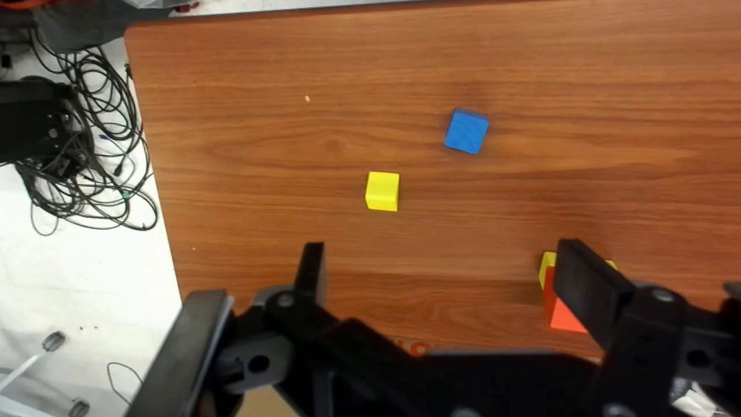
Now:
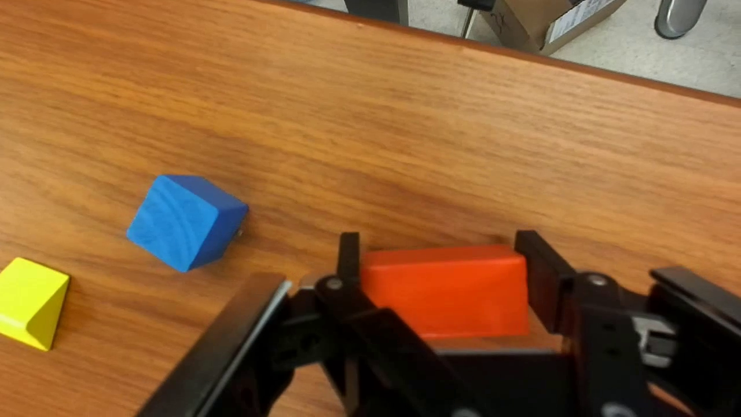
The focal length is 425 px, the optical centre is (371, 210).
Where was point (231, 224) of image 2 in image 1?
[484, 127]
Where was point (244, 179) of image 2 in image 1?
[481, 102]
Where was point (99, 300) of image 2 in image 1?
[417, 181]
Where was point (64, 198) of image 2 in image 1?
[388, 136]
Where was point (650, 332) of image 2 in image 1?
on the gripper
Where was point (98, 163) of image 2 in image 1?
[401, 114]
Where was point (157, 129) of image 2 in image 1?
[429, 88]
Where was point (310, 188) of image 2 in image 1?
[518, 97]
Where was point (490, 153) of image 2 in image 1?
[617, 52]
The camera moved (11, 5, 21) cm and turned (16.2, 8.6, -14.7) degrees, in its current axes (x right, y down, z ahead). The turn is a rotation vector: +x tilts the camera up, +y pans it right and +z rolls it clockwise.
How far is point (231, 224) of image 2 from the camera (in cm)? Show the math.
Match in image 1: (484, 127)
Lens distortion: small
Corrected for the turn = (484, 127) rotated by (-16.2, -8.6, 14.7) degrees = (419, 270)
Disparity in x = 419 - 231 = 188 px
Pixels from centre = 419 - 371 = 48 px
Depth = (focal length * move right - pixels from centre * move ahead) / disparity = (425 * 11 - 48 * 21) / 188 = (4675 - 1008) / 188 = 3667 / 188 = 19.5 cm
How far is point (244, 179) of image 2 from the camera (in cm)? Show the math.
Match in image 1: (481, 102)
Lens distortion: small
Corrected for the turn = (481, 102) rotated by (-16.2, -8.6, 14.7) degrees = (421, 246)
Disparity in x = 421 - 244 = 177 px
Pixels from centre = 421 - 371 = 50 px
Depth = (focal length * move right - pixels from centre * move ahead) / disparity = (425 * 11 - 50 * 21) / 177 = (4675 - 1050) / 177 = 3625 / 177 = 20.5 cm
